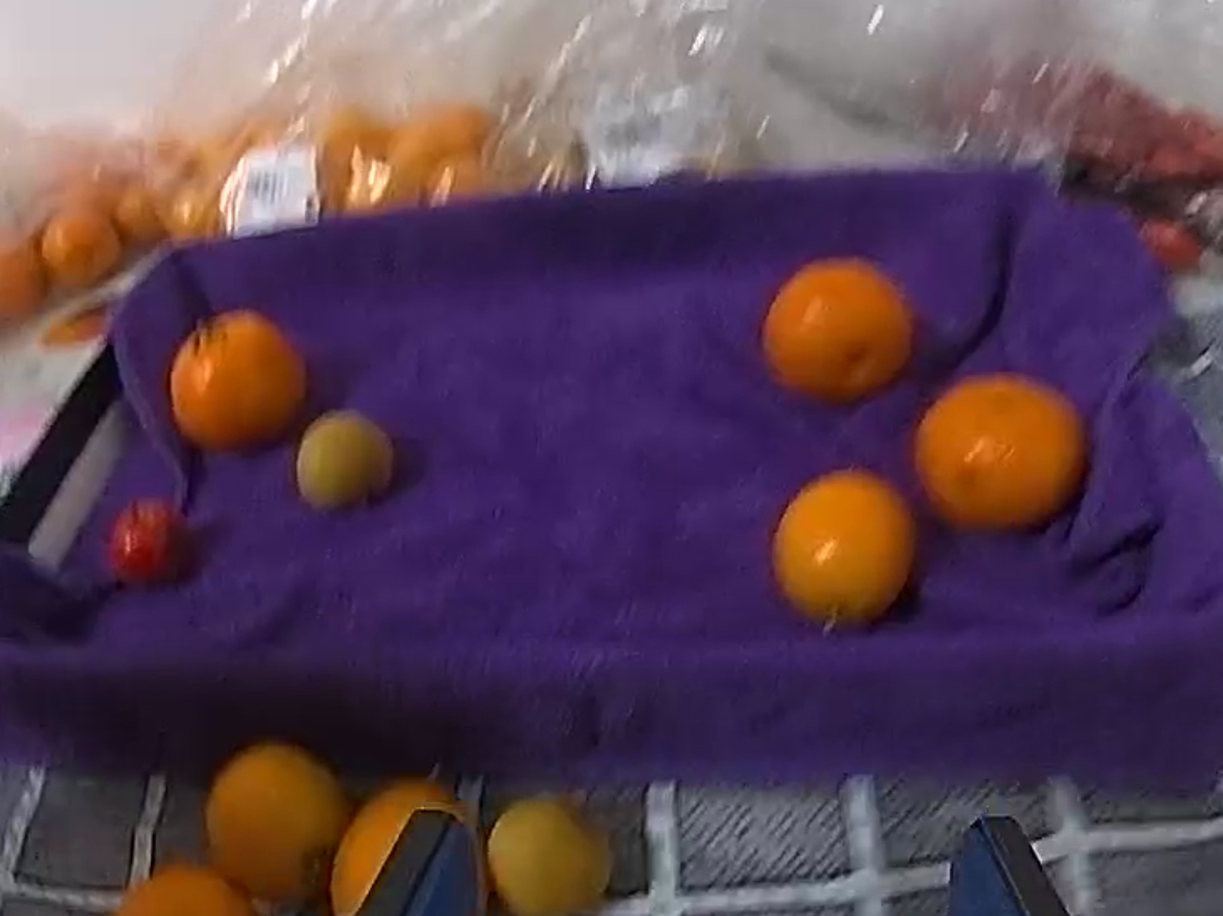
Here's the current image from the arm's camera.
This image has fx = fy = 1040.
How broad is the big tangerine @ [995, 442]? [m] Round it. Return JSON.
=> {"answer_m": 0.04}
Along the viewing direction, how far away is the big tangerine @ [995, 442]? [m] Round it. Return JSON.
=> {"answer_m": 0.24}
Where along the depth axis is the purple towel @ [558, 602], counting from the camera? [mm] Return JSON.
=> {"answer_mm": 252}
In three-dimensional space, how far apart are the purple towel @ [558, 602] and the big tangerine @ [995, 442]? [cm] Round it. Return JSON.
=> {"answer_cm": 11}
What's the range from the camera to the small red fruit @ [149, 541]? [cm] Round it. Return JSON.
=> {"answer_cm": 26}
